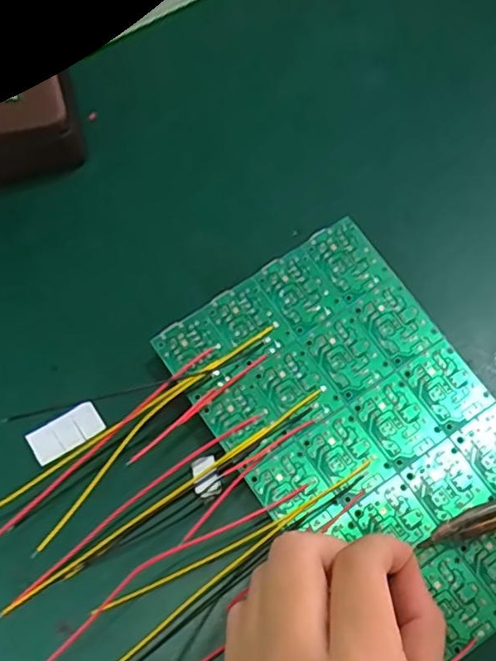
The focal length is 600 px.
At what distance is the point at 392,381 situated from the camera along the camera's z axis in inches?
9.55

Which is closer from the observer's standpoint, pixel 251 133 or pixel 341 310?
pixel 341 310

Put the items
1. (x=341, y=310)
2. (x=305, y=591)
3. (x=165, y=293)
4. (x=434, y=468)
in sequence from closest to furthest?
(x=305, y=591), (x=434, y=468), (x=341, y=310), (x=165, y=293)

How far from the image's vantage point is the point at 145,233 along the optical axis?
0.982ft

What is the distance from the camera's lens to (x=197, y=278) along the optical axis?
0.28 m

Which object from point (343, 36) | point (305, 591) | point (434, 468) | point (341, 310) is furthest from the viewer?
point (343, 36)

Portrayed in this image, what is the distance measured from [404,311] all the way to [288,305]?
0.05 m

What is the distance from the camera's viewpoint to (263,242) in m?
0.29

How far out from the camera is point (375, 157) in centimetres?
30.4

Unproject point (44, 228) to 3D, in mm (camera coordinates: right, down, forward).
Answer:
(-92, -44, 308)

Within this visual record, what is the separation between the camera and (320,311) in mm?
258

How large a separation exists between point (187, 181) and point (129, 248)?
0.137ft

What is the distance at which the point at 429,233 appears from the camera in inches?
11.08

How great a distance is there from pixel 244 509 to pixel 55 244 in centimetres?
15.3

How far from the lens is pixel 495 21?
1.082ft

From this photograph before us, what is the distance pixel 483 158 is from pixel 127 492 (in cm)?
22.7

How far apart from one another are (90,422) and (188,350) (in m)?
0.05

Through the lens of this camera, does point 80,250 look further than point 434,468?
Yes

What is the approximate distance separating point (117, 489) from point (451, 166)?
0.706ft

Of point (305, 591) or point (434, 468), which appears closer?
point (305, 591)

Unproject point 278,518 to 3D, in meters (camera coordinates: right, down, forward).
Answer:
(0.012, 0.074, 0.225)

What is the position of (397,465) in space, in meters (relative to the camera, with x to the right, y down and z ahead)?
(0.060, 0.054, 0.228)

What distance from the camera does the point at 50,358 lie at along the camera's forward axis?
0.28m
